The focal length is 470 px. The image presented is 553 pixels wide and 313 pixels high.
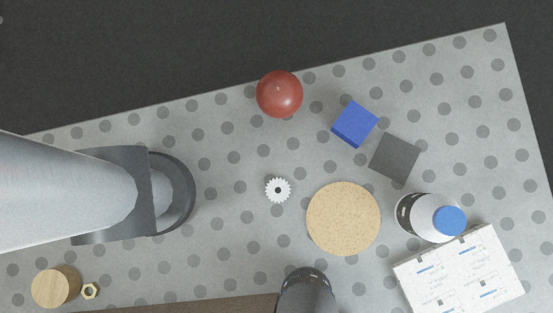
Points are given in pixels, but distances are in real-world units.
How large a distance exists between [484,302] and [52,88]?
137.7 centimetres

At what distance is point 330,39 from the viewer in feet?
4.758

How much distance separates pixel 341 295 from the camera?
2.017 ft

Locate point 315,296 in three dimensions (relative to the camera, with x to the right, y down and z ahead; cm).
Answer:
(4.0, 14.4, 48.6)

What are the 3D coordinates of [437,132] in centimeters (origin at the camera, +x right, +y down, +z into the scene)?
(21.1, -3.1, 62.2)

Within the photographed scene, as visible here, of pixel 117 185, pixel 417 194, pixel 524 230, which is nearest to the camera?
pixel 117 185

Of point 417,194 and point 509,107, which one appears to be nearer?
point 417,194

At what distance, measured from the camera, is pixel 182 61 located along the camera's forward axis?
1471 millimetres

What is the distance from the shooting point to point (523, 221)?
0.608 metres

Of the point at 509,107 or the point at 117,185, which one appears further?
the point at 509,107

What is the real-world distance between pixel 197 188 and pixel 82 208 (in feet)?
1.110

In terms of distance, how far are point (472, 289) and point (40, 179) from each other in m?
0.528

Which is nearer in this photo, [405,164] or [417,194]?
[417,194]

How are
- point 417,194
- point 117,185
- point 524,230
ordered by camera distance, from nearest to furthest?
point 117,185 < point 417,194 < point 524,230

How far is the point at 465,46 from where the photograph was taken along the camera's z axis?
2.060 ft

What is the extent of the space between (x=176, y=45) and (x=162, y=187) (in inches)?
39.68

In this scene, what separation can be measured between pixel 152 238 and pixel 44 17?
118.1 cm

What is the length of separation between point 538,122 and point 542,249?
3.055ft

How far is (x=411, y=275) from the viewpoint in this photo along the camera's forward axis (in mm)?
592

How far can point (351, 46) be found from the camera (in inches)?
56.90

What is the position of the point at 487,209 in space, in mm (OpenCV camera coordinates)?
(273, 69, 612)

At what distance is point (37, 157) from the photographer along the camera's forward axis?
23.6 cm

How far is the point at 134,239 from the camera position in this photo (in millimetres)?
635
